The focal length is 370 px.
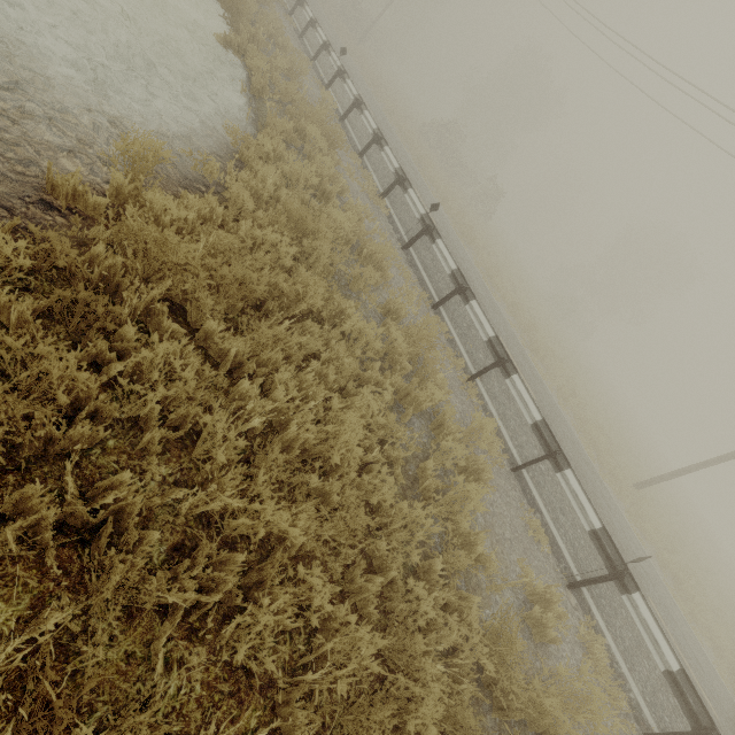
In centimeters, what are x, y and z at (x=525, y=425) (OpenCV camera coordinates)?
(372, 137, 866)

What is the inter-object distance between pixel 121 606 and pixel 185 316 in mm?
2410

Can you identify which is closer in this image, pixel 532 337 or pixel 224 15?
pixel 224 15

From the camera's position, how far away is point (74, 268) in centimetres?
277

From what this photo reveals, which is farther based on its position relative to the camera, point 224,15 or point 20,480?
point 224,15

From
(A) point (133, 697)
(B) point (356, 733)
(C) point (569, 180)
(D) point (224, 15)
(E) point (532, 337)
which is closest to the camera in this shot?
(A) point (133, 697)

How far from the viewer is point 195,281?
361cm

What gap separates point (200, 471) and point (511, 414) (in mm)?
7255

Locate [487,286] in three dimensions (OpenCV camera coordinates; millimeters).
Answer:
(5256, -3546, 16094)

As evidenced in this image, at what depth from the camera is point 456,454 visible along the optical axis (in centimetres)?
495

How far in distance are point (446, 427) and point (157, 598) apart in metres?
3.97

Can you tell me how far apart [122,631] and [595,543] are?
6.91 m

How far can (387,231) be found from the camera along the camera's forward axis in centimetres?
960

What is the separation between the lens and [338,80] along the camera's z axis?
15180 mm

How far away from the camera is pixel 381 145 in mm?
11117

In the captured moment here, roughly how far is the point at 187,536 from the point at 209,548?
21 cm

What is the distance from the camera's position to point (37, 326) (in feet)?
8.05

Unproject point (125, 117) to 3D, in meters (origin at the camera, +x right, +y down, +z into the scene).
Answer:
(-3.06, -3.16, 4.65)

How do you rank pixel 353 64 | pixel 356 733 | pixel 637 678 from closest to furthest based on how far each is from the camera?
pixel 356 733, pixel 637 678, pixel 353 64

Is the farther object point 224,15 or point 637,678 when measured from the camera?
point 224,15

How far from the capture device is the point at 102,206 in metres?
3.36

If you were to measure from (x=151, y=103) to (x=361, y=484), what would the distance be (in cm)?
602
